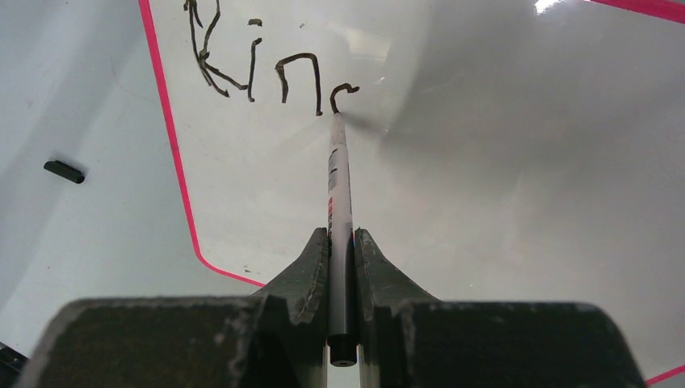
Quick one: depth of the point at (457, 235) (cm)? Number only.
22.8
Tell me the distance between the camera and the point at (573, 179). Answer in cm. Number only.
18.4
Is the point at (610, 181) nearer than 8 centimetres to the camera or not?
No.
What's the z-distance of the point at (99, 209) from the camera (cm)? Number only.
37.8
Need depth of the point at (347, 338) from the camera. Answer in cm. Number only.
9.7
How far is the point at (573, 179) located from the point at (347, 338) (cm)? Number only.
15.7
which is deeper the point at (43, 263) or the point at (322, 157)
point at (43, 263)
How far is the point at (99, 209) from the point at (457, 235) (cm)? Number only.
37.5
